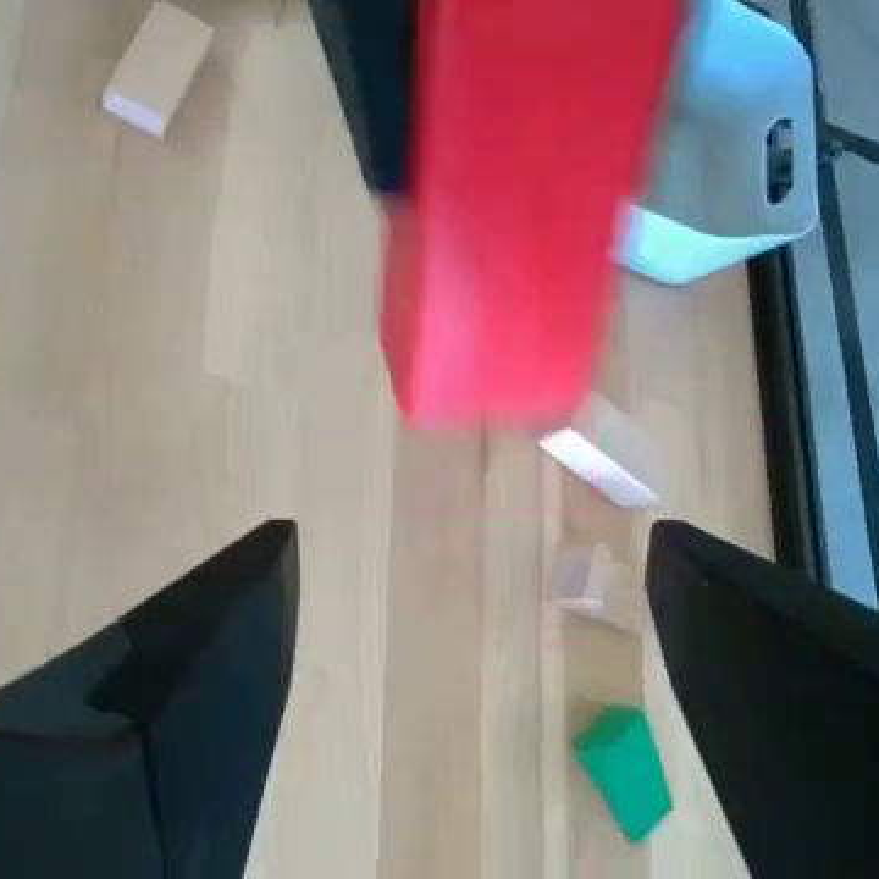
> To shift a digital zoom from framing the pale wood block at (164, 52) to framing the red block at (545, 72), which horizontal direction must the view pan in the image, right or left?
right
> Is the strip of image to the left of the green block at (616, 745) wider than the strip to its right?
yes
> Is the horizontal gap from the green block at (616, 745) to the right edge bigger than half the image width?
no
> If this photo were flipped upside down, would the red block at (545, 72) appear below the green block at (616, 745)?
yes
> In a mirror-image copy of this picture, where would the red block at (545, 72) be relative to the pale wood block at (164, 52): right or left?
left
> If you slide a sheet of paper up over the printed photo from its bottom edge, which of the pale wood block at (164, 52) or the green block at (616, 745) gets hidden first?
the green block
